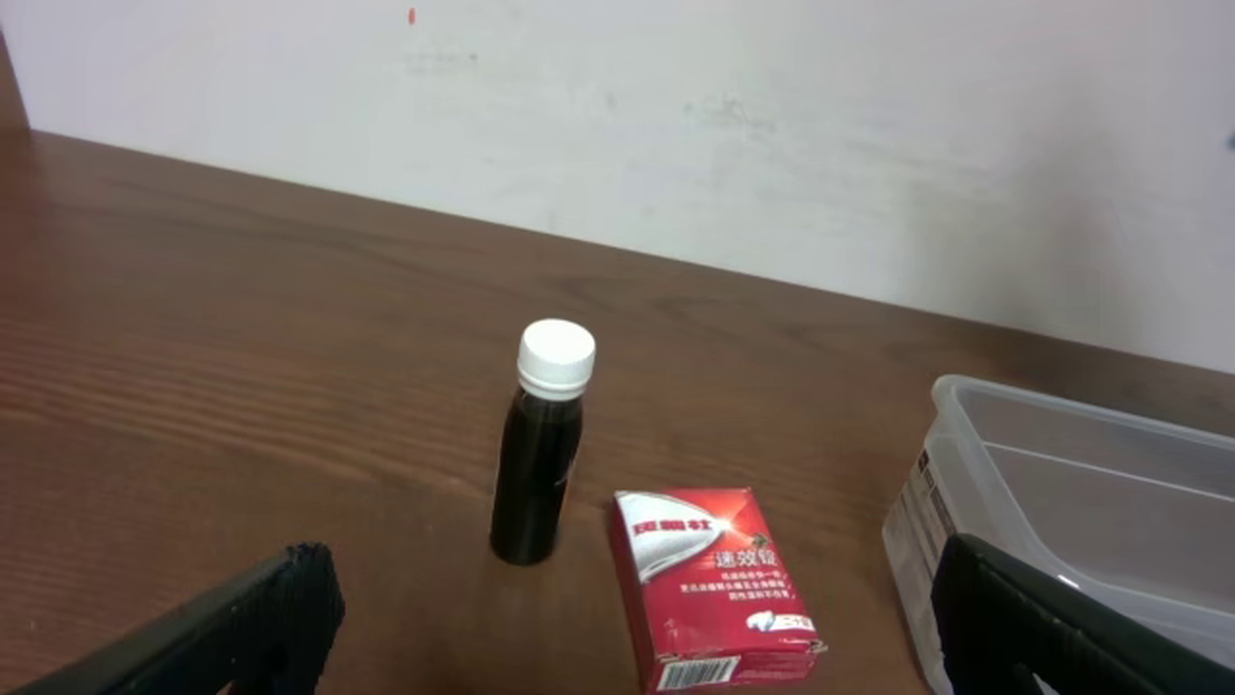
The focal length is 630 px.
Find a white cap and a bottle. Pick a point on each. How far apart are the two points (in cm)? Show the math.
White cap: pixel (560, 344), depth ~ 23.9 cm
Bottle: pixel (543, 433), depth ~ 25.0 cm
Difference across the image ~ 3.6 cm
Depth difference = 25.0 - 23.9 = 1.1 cm
Distance = sqrt(difference across the image**2 + depth difference**2) = sqrt(3.6**2 + 1.1**2) = 3.8 cm
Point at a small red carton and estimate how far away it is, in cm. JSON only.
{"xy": [722, 628], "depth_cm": 24.4}
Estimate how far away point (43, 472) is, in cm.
27.8
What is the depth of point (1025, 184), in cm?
54.9
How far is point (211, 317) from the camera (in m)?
0.393
